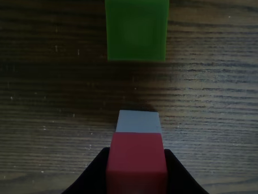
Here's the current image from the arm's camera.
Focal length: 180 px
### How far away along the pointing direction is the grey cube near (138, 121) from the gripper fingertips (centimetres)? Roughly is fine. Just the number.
2

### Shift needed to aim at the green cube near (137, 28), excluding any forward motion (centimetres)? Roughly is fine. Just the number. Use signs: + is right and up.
0, 6

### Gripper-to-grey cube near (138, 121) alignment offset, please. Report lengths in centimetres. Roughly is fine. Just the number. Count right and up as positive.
0, 1

